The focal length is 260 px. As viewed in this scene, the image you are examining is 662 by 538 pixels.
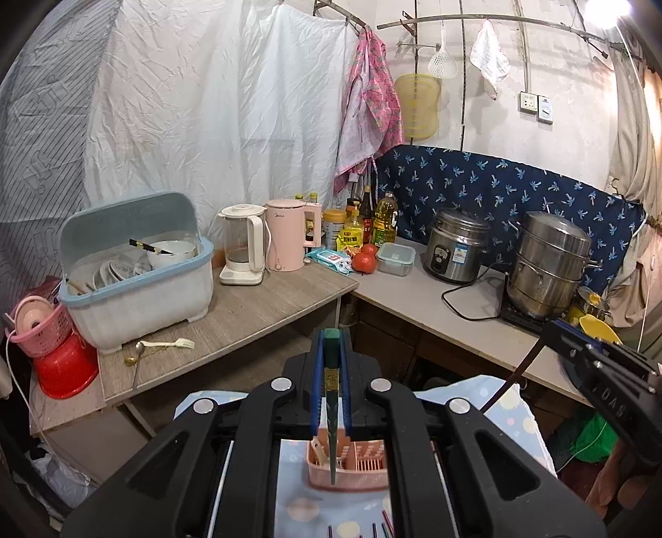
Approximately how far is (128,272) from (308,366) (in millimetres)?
722

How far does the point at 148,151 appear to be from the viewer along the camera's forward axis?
1.735 feet

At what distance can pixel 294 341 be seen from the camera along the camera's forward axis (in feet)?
3.457

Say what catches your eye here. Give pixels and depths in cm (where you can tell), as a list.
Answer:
- green chopstick (332, 414)
- pink basket (347, 464): 32.3 cm

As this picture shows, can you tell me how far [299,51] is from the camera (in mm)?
757

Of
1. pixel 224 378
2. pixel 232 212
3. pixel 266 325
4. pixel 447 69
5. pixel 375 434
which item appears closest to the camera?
pixel 375 434

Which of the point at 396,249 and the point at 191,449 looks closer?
the point at 191,449

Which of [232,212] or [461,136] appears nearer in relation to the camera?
[232,212]

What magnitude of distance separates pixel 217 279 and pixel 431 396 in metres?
0.713

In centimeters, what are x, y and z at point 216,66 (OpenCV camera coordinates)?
(-35.3, -62.1, 53.5)

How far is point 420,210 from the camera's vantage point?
1.251 m

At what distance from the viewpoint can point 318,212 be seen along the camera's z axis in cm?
84.1

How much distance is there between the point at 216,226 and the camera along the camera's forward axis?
0.811 meters

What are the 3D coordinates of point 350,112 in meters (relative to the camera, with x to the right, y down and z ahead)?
(0.091, -0.752, 1.061)

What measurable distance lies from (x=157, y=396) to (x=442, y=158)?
4.642 ft

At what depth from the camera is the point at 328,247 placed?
1085 mm

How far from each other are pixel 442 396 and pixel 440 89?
4.486ft

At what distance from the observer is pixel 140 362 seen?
0.420 metres
